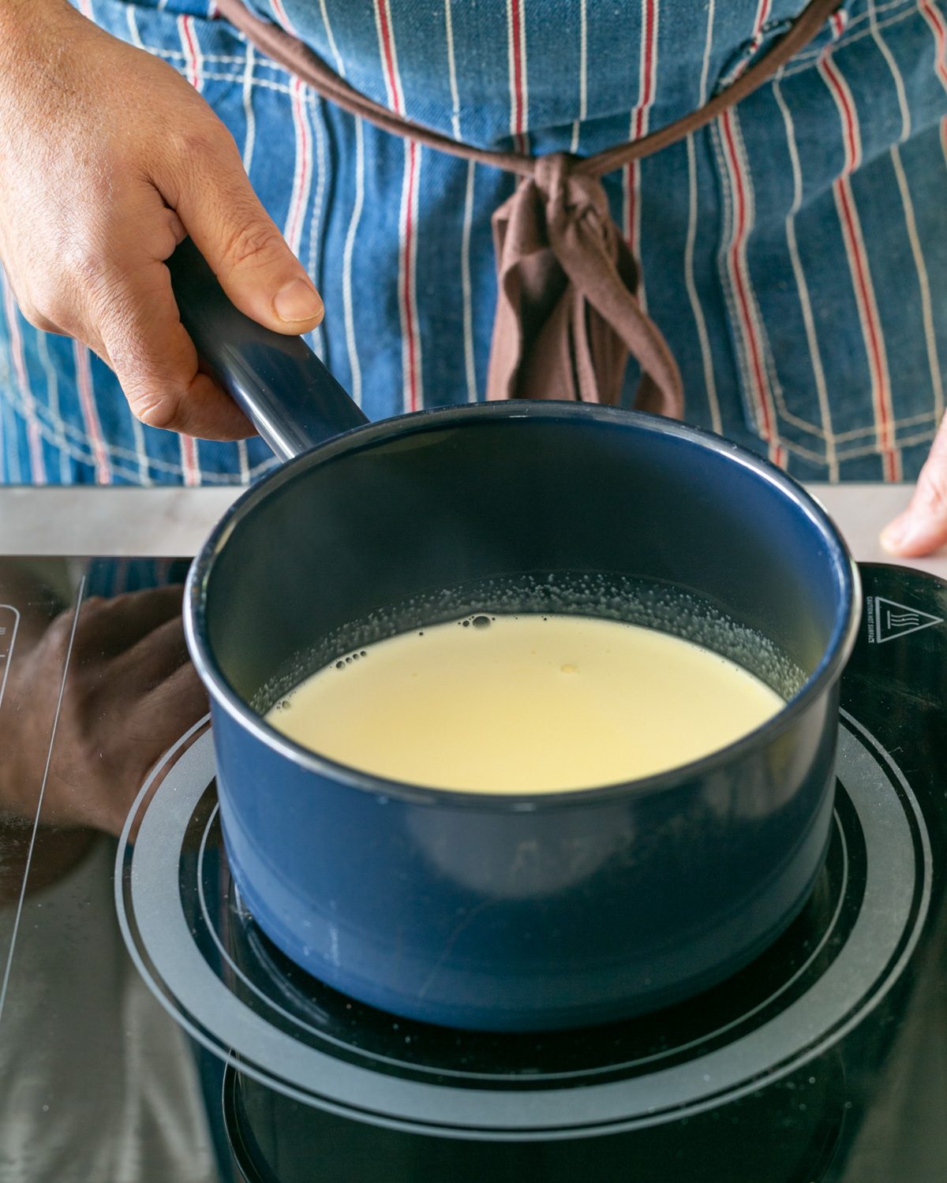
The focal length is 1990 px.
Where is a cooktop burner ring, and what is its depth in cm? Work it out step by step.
Location: (548, 1100)
Edge pixels: (151, 988), (903, 964)
Apparent span = √((903 - 151)² + (988 - 964)²) = 752 px
Real span ≈ 18.5 cm
Distance from the camera = focal length · real span / apparent span = 1990 · 18.5 / 752 = 49.0 cm
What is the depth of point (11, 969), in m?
0.503
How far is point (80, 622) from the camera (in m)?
0.622
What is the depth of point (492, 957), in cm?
45.1
